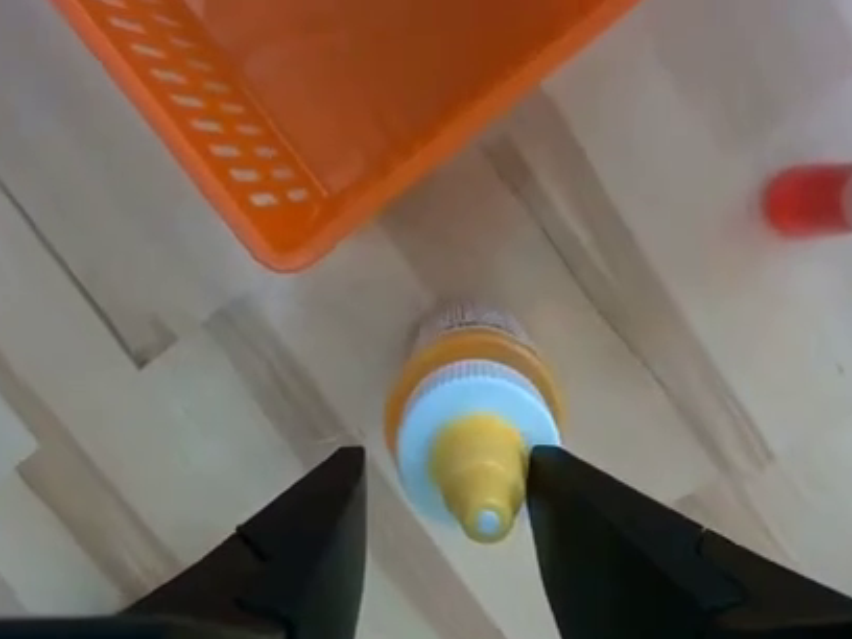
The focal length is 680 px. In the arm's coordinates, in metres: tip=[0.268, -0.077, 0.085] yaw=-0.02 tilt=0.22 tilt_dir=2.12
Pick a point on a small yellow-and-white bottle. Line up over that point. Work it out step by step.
Small yellow-and-white bottle: at (475, 399)
Spot straight below the gripper: (467, 484)
Offset right in the picture ≈ 0.001 m
Offset up in the picture ≈ 0.013 m
Picture right, in the arm's axes = (cos(yaw), sin(yaw)) = (cos(-0.02), sin(-0.02)) = (1.000, -0.020)
Picture up, in the arm's axes = (-sin(yaw), cos(yaw)) = (0.020, 1.000)
Move = offset right × picture right + offset up × picture up = 0.001 × (1.000, -0.020) + 0.013 × (0.020, 1.000) = (0.001, 0.013) m
New position = tip + move = (0.268, -0.077) + (0.001, 0.013) = (0.269, -0.064) m
Distance to move = √(0.001² + 0.013²) = 0.013 m
Lined up before the move (within 0.02 m)? 0.013 < 0.02, so yes
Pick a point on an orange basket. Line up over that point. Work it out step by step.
Orange basket: at (312, 95)
Spot straight below the gripper: (467, 484)
Offset right in the picture ≈ -0.048 m
Offset up in the picture ≈ 0.080 m
Picture right, in the arm's axes = (cos(yaw), sin(yaw)) = (cos(-0.02), sin(-0.02)) = (1.000, -0.020)
Picture up, in the arm's axes = (-sin(yaw), cos(yaw)) = (0.020, 1.000)
Move = offset right × picture right + offset up × picture up = -0.048 × (1.000, -0.020) + 0.080 × (0.020, 1.000) = (-0.046, 0.081) m
New position = tip + move = (0.268, -0.077) + (-0.046, 0.081) = (0.222, 0.004) m
Distance to move = √((-0.046)² + 0.081²) = 0.093 m
Lined up before the move (within 0.02 m)? 0.093 ≥ 0.02, so no
